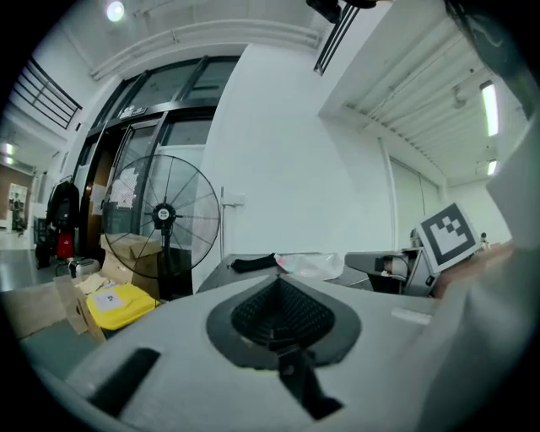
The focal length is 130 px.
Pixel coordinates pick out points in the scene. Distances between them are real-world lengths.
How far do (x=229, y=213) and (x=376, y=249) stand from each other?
66.65 inches

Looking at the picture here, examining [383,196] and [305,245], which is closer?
[305,245]

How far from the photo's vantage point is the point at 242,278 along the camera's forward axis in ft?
1.289

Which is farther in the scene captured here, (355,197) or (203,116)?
(203,116)

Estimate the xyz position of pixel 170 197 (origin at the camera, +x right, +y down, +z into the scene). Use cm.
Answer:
(-69.9, -11.1, 72.8)

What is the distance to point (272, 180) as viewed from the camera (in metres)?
1.108

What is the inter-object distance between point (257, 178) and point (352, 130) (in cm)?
149.4

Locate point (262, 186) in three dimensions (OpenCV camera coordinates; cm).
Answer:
(-9.1, -22.9, 108.7)

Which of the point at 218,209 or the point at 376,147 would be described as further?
the point at 376,147

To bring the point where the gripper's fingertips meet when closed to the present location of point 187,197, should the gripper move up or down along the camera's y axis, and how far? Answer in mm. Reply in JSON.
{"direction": "up", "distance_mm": 170}

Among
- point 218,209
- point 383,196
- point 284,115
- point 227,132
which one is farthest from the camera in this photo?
point 383,196

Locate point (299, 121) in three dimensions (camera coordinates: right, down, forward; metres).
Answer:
(0.297, -1.037, 1.233)

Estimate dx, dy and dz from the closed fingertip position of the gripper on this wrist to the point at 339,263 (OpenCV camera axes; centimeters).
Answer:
(22.4, 12.4, 29.2)

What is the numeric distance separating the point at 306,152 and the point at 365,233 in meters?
1.104

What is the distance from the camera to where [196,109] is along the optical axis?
1307 mm

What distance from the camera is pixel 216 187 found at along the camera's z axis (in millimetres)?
1010

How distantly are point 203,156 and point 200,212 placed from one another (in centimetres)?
54.0

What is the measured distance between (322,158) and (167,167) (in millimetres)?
1375

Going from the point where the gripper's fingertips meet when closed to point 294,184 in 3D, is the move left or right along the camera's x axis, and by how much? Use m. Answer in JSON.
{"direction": "right", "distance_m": 0.181}

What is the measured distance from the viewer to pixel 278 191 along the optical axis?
3.635 ft

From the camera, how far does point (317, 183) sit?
46.71 inches

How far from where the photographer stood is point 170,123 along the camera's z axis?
133.3 cm

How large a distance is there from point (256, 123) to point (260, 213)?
0.927 m

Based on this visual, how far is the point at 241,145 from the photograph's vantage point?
108.9 cm

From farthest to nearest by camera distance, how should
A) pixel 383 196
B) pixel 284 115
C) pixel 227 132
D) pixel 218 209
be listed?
pixel 383 196 → pixel 284 115 → pixel 227 132 → pixel 218 209

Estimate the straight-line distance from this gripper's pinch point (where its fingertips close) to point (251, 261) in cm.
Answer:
48.2

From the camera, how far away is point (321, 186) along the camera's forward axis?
1191 millimetres
